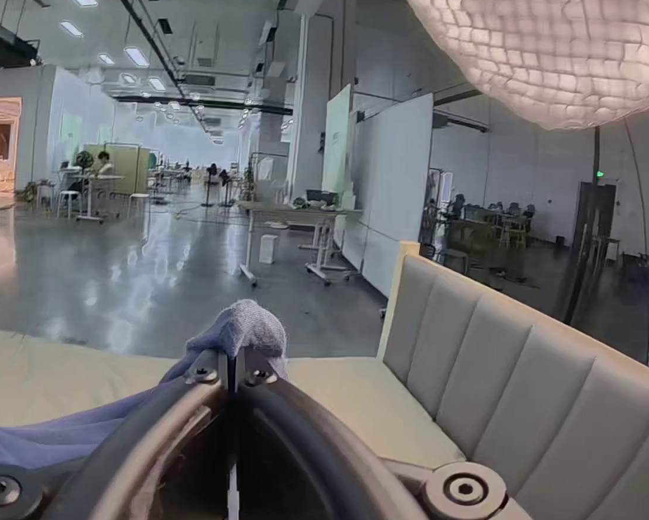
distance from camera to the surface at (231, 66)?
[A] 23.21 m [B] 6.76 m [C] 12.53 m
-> [B] 6.76 m
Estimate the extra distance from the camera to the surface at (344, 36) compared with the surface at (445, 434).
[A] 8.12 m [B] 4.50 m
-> [B] 4.50 m
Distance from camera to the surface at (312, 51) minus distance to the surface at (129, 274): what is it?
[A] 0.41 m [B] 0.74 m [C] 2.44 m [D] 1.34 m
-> [C] 2.44 m
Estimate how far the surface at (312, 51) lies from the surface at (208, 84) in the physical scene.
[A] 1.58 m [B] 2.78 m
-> [B] 2.78 m
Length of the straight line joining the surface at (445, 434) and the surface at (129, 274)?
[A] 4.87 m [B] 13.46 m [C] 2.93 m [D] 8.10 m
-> [C] 2.93 m
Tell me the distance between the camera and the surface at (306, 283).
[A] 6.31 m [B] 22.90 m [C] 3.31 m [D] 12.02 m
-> [C] 3.31 m
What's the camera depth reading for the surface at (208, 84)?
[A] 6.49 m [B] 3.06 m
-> [A] 6.49 m
